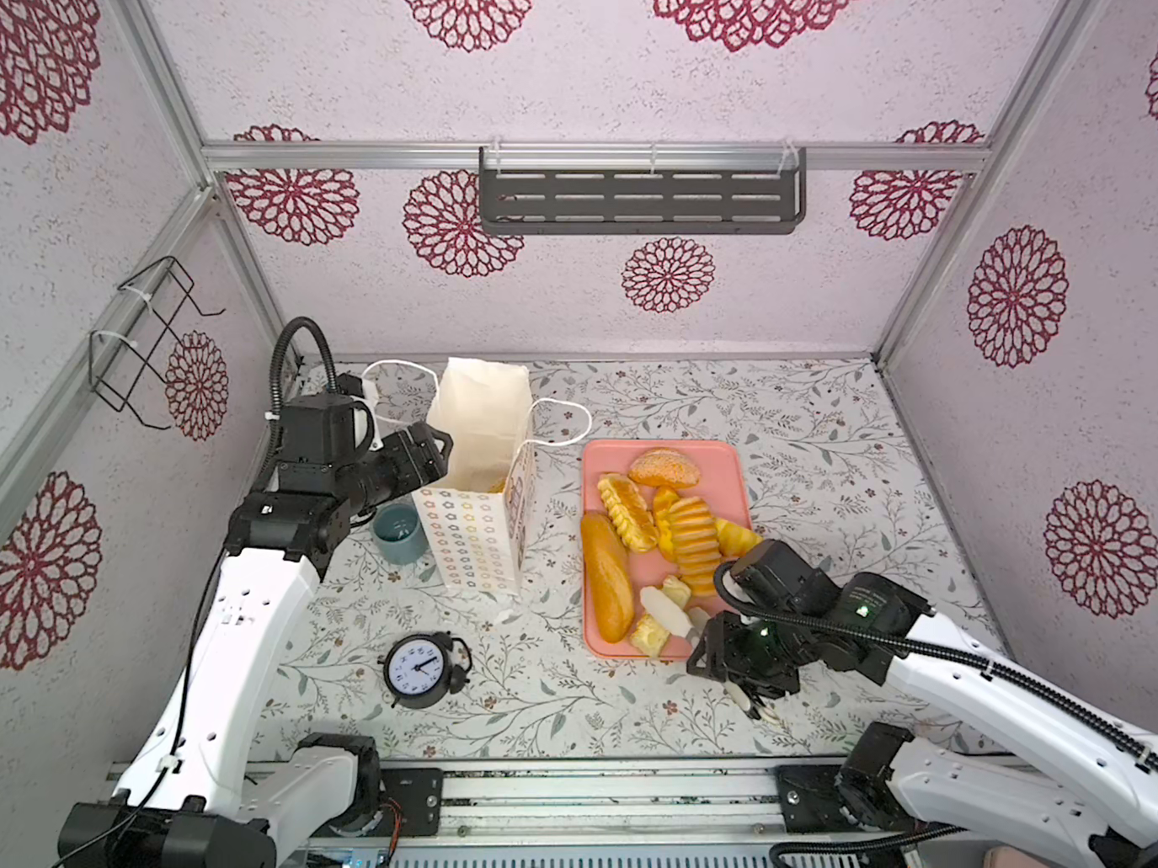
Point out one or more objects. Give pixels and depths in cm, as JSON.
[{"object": "long baguette", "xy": [611, 567], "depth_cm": 89.8}, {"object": "black alarm clock", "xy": [423, 670], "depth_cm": 83.2}, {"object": "black wire rack", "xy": [124, 368], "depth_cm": 76.9}]
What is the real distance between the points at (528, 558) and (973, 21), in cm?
95.9
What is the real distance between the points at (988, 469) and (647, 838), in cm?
76.4
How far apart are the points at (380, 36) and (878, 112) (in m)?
0.716
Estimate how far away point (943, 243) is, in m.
1.062
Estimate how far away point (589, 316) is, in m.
1.223
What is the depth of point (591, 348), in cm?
127.4
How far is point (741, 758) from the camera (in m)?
0.793
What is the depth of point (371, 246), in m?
1.085
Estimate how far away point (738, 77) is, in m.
0.880
